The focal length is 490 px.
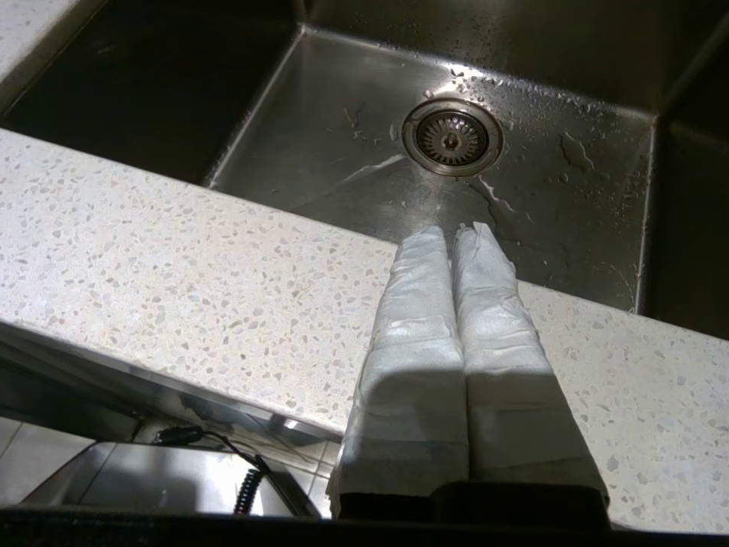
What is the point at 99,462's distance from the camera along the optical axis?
32.91 inches

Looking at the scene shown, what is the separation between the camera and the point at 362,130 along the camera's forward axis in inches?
23.28

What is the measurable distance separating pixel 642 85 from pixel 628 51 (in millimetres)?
49

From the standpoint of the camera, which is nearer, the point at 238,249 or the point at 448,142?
the point at 238,249

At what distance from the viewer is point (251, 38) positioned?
574 mm

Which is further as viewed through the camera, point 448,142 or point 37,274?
point 448,142

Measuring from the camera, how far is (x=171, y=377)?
230 mm

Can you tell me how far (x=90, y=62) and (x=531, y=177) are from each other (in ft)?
1.430

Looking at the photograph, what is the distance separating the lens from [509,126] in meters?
0.585

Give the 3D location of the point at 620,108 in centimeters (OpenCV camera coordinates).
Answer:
(31.8, -20.5, 58.4)

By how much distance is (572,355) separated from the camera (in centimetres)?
22.9

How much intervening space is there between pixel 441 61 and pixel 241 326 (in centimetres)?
51.7

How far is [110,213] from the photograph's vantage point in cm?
27.1

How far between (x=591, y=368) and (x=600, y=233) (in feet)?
1.101

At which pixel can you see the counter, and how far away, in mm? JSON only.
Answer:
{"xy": [138, 251], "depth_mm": 260}

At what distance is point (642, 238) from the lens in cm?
50.9

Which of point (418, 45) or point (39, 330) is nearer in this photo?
point (39, 330)

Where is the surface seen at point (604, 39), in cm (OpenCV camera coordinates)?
(26.9, -26.3, 52.9)
